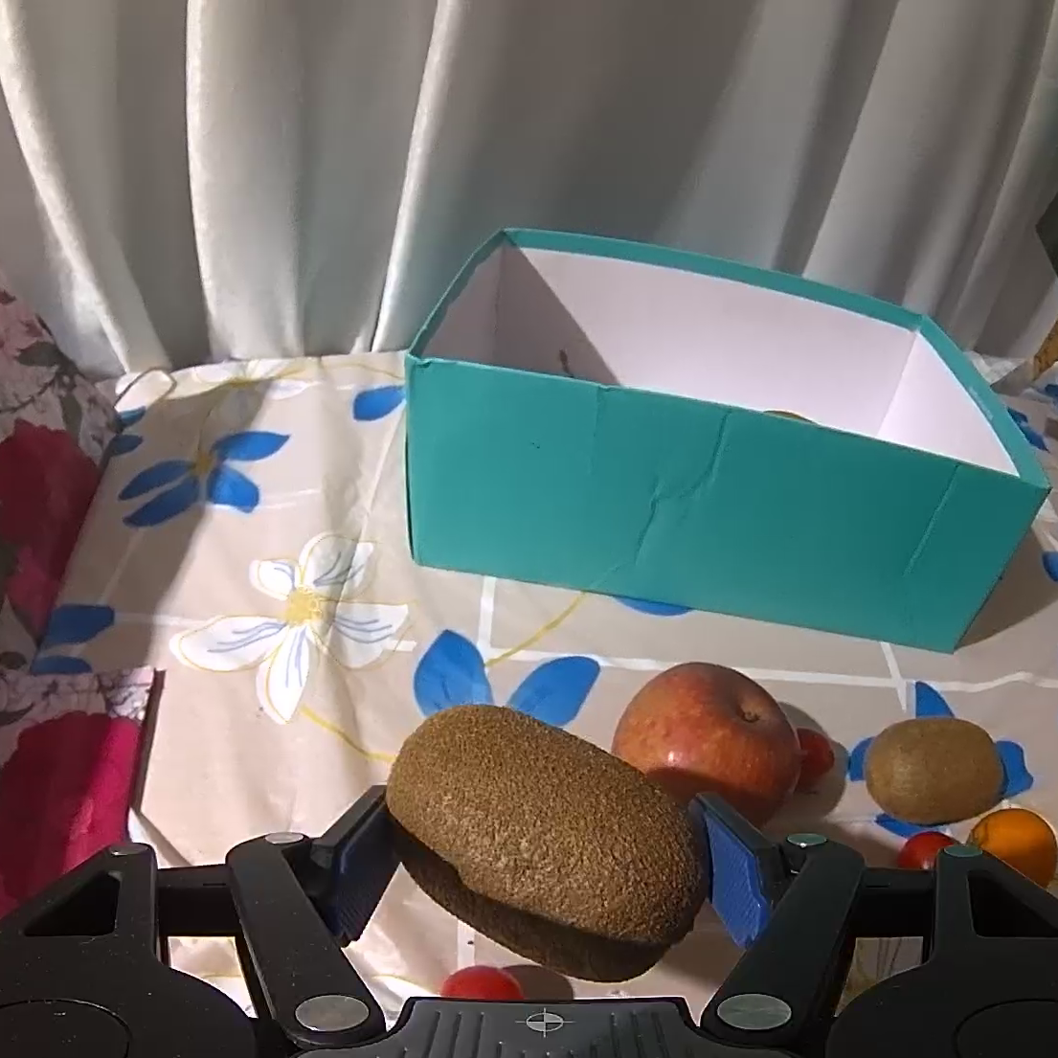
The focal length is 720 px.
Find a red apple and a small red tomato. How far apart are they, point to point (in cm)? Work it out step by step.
Red apple: at (702, 728), depth ~ 21.8 cm
Small red tomato: at (479, 982), depth ~ 19.4 cm
Gap in the image plane ~ 10.1 cm
Depth gap = 21.8 - 19.4 = 2.4 cm
Straight-line distance = sqrt(gap in the image plane**2 + depth gap**2) = sqrt(10.1**2 + 2.4**2) = 10.4 cm
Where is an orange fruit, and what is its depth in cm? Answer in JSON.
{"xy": [1016, 836], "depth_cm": 22.0}
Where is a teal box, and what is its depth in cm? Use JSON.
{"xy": [627, 416], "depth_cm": 26.5}
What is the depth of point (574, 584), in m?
0.334
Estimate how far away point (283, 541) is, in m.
0.339
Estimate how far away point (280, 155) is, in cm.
35.2
